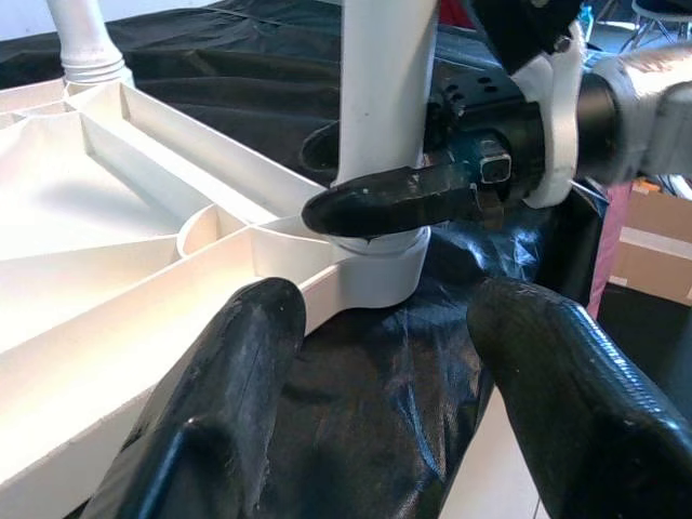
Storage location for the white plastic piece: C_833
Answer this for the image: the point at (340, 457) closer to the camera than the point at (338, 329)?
yes
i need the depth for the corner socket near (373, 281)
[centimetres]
20.2 centimetres
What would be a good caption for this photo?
A robot gripper holds a post on an upturned white plastic piece of furniture.
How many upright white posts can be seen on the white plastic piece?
Two upright white posts can be seen.
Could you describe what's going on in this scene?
A ribbed white plastic piece, which looks like an upside-down table, rests on a surface covered with shiny black sheeting. A robot arm with dark fingers reaches in from the right to a white post, while another pair of dark fingers shows at the bottom. A cardboard box is in the background on the right.
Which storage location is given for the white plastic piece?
C_833
